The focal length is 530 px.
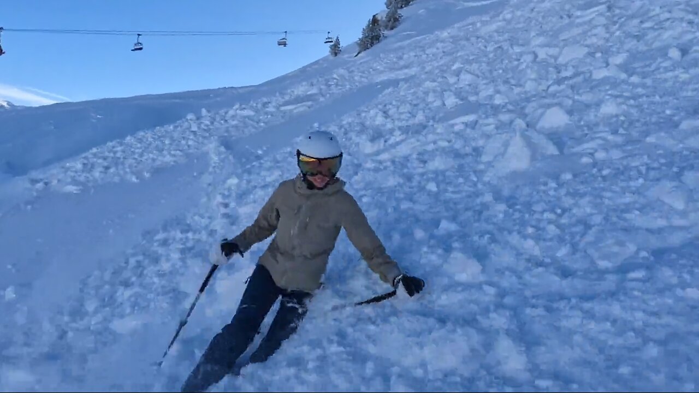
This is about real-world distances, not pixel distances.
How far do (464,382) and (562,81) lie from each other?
7.47 m

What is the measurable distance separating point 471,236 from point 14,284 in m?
4.38

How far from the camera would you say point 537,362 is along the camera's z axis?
313cm

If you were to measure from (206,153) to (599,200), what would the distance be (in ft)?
22.9

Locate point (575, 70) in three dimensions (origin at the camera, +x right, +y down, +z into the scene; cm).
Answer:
(408, -229, 952)

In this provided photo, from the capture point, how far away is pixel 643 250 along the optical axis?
4.20 m

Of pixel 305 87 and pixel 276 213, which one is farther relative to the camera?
pixel 305 87

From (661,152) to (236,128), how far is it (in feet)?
27.2

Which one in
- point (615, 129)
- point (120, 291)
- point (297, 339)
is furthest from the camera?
point (615, 129)

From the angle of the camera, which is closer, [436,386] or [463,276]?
[436,386]

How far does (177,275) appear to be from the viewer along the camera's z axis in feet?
16.3

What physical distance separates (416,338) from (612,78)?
7069 mm

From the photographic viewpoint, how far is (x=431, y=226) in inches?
206

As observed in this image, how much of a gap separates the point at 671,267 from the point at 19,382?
458cm

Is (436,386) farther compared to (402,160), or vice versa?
(402,160)

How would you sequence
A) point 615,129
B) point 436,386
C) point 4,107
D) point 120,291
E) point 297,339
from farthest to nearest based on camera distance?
point 4,107
point 615,129
point 120,291
point 297,339
point 436,386

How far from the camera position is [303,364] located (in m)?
3.38

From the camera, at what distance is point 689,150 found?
5.81 metres

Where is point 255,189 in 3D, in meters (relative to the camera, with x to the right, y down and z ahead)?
(-1.31, -0.10, 7.34)

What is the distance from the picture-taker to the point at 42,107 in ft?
46.0

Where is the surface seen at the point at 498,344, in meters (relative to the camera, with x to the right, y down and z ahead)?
(0.94, 0.93, 3.32)

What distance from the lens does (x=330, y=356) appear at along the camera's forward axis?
11.2 feet

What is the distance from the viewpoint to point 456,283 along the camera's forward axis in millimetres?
4160
